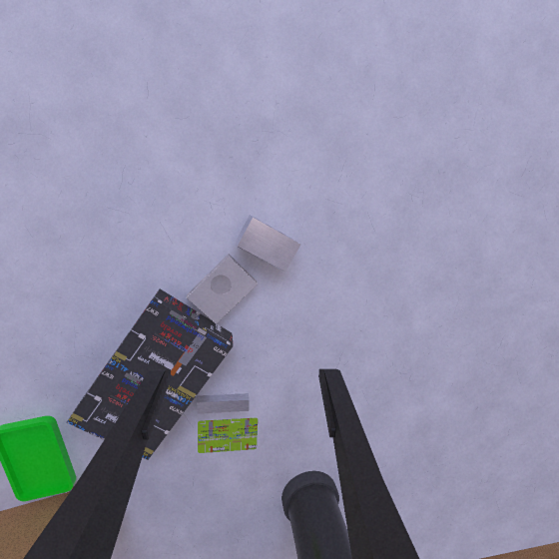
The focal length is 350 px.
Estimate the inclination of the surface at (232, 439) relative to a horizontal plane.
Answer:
0 degrees
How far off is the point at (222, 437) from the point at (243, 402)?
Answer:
7.4 centimetres
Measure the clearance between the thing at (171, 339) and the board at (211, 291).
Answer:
0.4 centimetres
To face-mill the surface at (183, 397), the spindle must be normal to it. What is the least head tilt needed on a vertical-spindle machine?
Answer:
0 degrees
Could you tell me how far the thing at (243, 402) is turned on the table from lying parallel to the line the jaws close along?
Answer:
2 degrees
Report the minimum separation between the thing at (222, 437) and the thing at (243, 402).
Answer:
2.3 centimetres
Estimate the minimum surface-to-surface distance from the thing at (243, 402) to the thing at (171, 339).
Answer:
1.4 centimetres
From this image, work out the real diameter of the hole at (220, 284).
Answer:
2.6 centimetres
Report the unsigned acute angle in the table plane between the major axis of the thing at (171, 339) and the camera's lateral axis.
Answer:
53 degrees
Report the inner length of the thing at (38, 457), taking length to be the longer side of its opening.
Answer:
10.4 centimetres
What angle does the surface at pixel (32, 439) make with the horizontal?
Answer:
0 degrees
